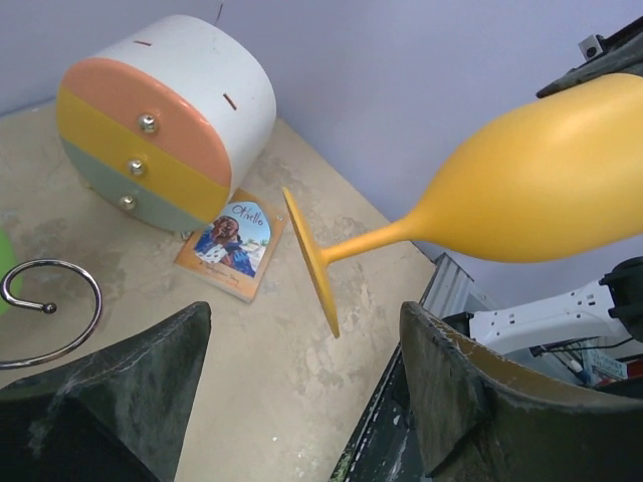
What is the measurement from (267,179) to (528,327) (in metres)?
0.524

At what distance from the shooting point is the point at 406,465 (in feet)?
1.984

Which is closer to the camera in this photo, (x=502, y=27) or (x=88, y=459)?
(x=88, y=459)

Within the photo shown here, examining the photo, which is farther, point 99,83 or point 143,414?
point 99,83

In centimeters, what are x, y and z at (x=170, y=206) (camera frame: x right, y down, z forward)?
(-21.4, -5.2, 53.4)

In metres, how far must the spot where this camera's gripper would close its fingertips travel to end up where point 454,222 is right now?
0.084

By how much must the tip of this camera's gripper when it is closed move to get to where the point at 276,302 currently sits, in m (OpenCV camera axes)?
(-0.074, 0.071, 0.496)

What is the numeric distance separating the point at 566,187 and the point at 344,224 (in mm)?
657

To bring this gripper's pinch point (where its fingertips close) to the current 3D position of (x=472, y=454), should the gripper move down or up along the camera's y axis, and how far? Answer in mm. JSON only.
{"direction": "down", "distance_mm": 19}

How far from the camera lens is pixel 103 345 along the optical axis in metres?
0.489

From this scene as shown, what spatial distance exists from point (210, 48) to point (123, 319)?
1.207ft

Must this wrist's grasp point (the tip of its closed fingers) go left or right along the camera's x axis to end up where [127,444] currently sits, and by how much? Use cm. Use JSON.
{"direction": "left", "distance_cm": 3.6}

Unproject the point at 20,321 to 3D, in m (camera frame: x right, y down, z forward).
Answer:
(-0.363, 0.092, 0.457)

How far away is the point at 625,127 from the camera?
0.163 meters

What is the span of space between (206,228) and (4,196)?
0.268 m

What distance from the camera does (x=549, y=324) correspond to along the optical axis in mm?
531

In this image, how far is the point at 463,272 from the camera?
3.048 feet

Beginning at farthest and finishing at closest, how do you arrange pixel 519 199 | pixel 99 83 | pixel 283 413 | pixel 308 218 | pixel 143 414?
pixel 308 218, pixel 283 413, pixel 99 83, pixel 519 199, pixel 143 414

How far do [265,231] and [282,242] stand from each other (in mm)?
38

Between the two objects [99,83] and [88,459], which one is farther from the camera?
[99,83]

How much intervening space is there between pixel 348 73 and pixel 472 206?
69.4cm

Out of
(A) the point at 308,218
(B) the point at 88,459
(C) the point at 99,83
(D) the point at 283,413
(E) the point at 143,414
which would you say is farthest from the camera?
(A) the point at 308,218

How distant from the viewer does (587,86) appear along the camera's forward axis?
0.605 ft

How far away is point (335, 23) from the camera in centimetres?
74.7

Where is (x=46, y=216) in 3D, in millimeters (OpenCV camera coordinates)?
(-384, -39, 530)

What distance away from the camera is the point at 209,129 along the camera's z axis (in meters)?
0.431

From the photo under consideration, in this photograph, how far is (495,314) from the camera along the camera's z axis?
60.0 cm
